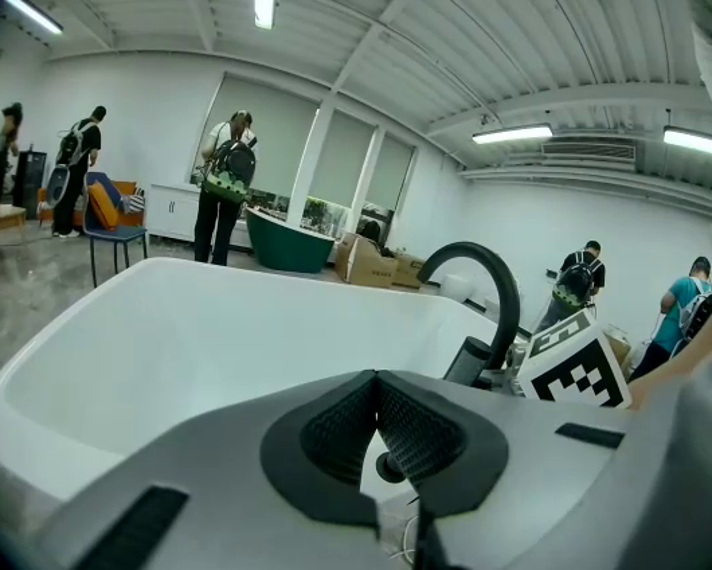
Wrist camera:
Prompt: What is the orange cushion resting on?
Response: A blue chair

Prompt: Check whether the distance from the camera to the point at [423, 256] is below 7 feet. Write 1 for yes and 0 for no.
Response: 0

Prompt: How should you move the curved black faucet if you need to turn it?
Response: Grip it gently and swivel it slowly

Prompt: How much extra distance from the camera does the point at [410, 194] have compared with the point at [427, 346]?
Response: The additional distance from the camera to the point at [410, 194], beyond the point at [427, 346], is 7.4 feet.

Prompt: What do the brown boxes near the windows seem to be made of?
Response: Cardboard

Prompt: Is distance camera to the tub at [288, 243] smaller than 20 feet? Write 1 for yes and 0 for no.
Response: 1

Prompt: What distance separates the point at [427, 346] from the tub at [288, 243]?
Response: The real-world distance between the point at [427, 346] and the tub at [288, 243] is approximately 6.2 feet.

